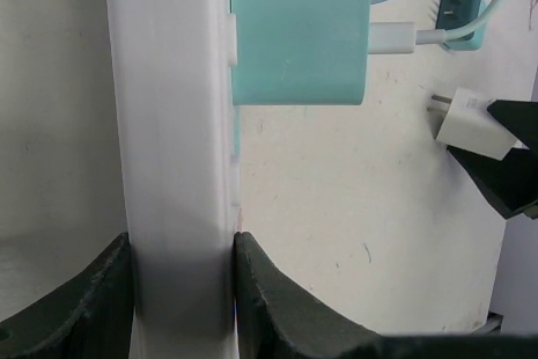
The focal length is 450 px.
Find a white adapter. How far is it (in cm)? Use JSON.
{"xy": [471, 129], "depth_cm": 37.9}
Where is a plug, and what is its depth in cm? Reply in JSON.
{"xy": [463, 4], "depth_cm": 36.0}
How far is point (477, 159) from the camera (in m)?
0.412
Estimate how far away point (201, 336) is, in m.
0.131
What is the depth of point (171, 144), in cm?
11.6
